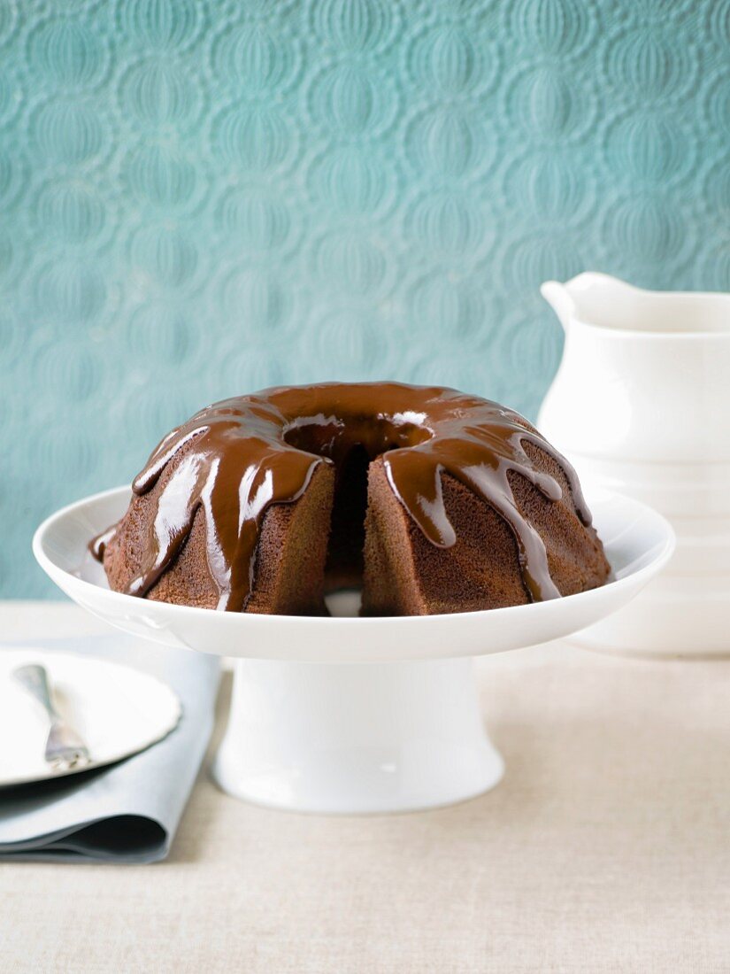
Between the silver fork and the point at (525,695), the one more in the foreground is the silver fork.
Taking depth into account, the cake stand pedestal base @ (356,737) and the silver fork @ (59,728) are 14.2 centimetres apart.
The camera depth at the white cake stand is 83.8 centimetres.
Between the white cake stand @ (354,673) and the point at (102,792), the distance is 13.0 centimetres.
The camera is separated from the cake stand pedestal base by 83.9 centimetres.
